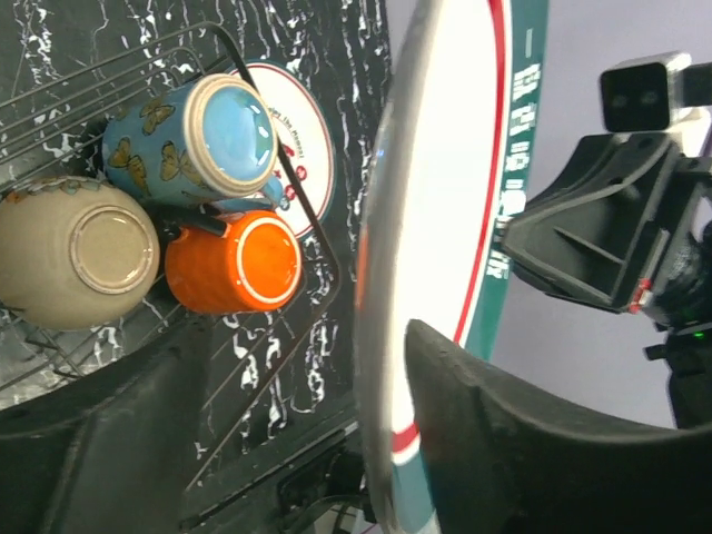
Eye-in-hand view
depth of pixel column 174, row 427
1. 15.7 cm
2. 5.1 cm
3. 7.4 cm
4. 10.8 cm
4
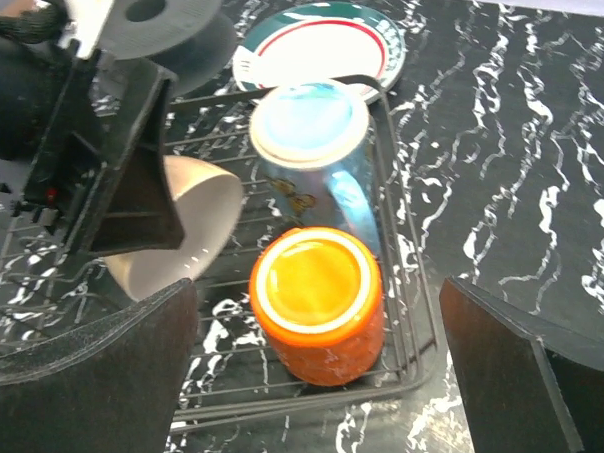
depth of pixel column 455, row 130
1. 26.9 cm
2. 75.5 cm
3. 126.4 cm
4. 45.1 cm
4
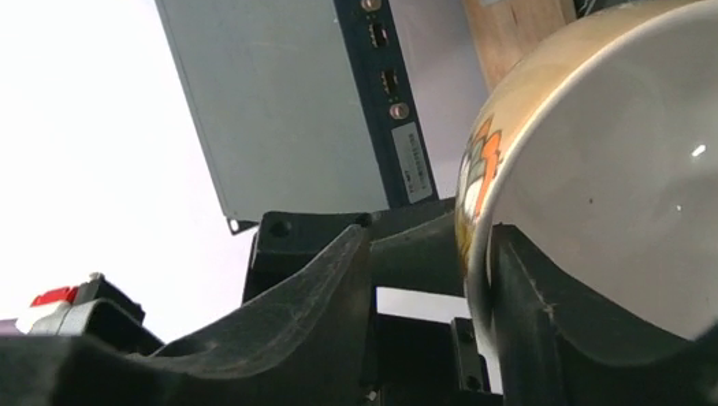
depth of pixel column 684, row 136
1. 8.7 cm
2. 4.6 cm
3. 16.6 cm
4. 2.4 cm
3
